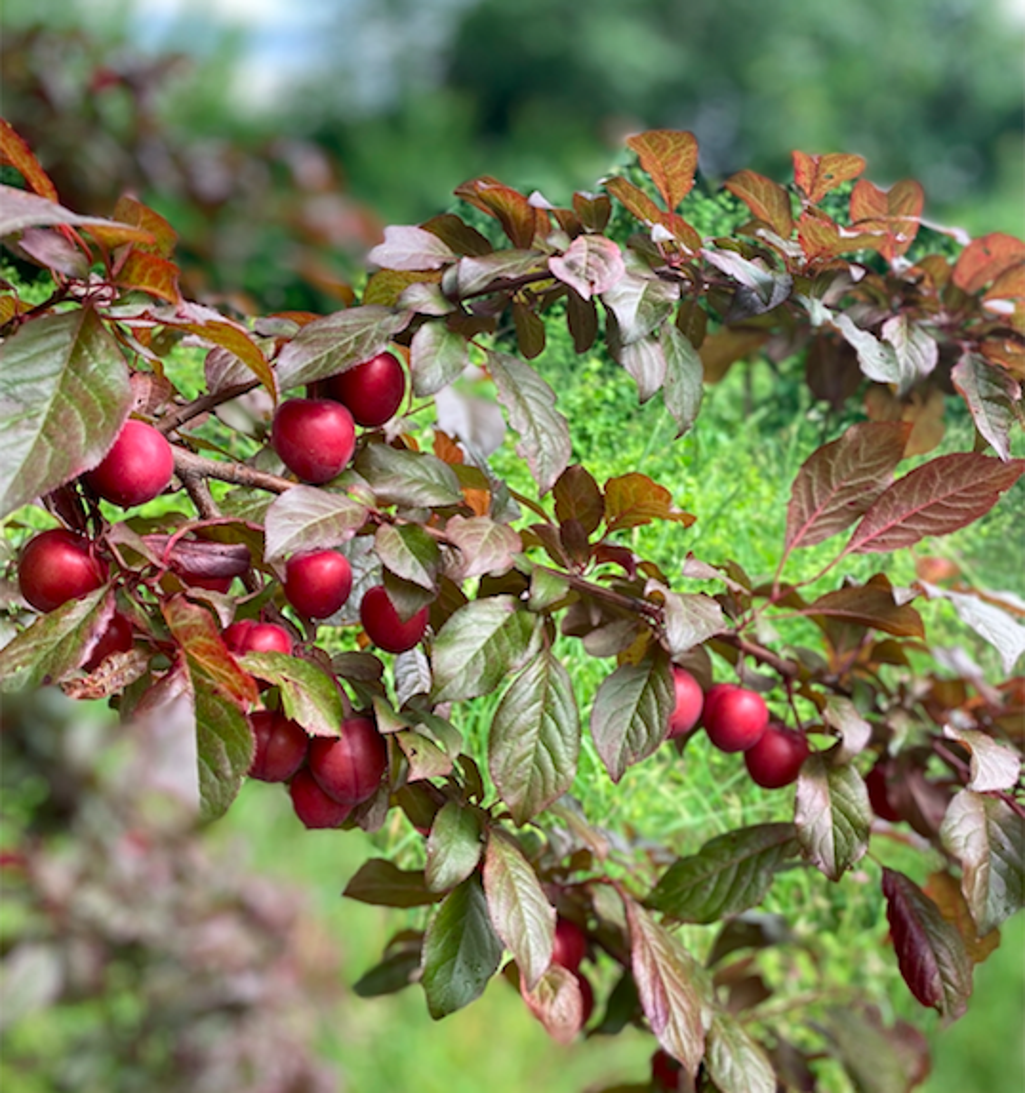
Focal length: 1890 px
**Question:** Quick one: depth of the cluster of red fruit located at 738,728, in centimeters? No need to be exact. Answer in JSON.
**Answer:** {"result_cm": 76}

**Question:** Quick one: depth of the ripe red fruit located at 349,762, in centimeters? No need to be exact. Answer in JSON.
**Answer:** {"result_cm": 65}

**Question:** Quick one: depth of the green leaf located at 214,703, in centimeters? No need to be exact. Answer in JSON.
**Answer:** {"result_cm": 61}

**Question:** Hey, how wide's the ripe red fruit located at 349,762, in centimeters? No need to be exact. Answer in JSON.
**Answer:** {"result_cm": 3}

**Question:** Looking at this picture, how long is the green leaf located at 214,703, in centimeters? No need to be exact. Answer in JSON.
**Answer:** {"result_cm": 7}

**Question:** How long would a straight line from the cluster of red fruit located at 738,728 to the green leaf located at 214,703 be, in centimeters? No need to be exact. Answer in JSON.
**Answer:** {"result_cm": 25}

